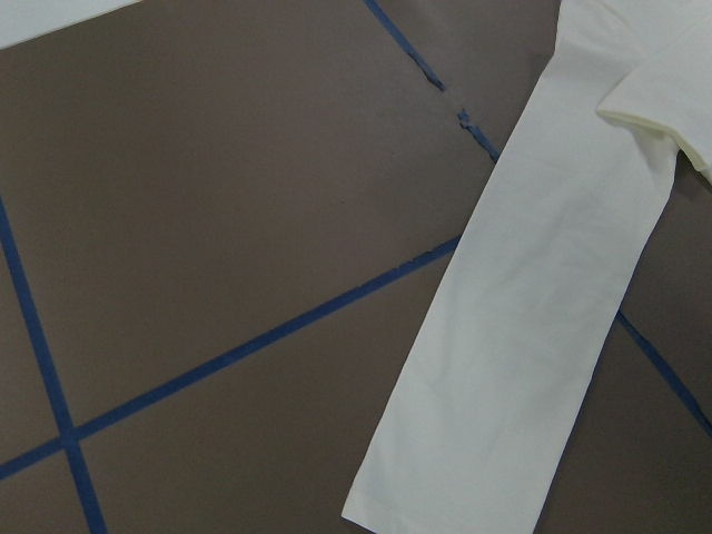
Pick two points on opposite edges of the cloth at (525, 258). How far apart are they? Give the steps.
True size ≈ 13.3 cm
Edge pixels: (464, 232), (620, 300)
Size in pixels = √((620 - 464)² + (300 - 232)²) = 170 px
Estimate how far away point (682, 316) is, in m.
0.41
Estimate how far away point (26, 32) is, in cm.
51.6
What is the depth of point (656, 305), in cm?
40.9
